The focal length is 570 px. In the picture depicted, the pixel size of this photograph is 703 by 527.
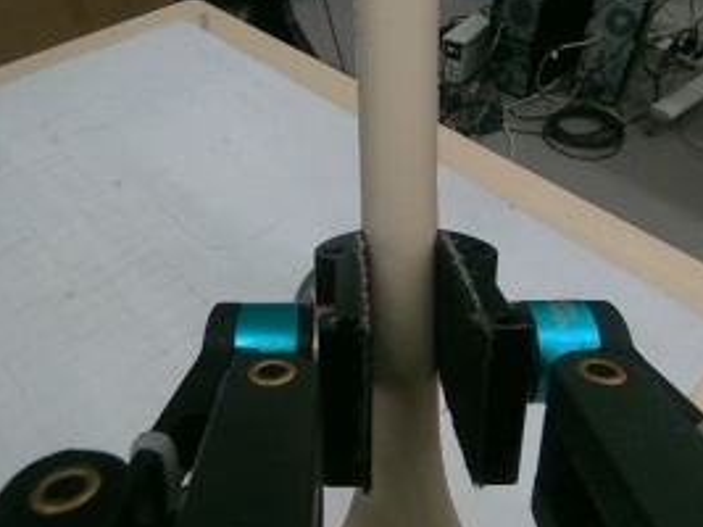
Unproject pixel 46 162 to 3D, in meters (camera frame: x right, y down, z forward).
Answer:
(-0.323, -0.107, 0.597)

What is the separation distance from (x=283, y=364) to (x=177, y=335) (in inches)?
15.03

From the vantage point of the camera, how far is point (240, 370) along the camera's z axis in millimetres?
70

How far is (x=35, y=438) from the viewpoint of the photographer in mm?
378

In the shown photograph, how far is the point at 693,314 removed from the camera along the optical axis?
420 mm

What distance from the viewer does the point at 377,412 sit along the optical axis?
122 mm

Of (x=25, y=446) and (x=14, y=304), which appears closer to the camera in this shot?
(x=25, y=446)

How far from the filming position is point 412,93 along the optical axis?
9.7cm

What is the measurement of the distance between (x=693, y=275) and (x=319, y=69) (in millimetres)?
468

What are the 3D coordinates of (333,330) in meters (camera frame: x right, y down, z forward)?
(-0.003, 0.009, 0.077)

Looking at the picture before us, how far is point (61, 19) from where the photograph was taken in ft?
6.212

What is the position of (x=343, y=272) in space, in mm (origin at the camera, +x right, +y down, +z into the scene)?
(-1, 1, 92)

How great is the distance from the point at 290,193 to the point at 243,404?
0.483m

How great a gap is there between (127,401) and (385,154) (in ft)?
1.157

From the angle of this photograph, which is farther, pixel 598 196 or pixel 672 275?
pixel 598 196

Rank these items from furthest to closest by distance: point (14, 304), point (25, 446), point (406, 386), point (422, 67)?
point (14, 304)
point (25, 446)
point (406, 386)
point (422, 67)

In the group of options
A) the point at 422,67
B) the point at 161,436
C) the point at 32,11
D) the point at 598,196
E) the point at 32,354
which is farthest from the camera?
the point at 32,11

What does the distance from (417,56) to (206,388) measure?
62 millimetres

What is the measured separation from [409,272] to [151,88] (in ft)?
2.196

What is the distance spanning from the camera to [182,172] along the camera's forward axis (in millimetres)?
570

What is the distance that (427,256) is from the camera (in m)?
0.111

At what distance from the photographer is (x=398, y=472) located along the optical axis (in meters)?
0.126

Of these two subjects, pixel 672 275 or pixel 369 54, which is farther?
pixel 672 275
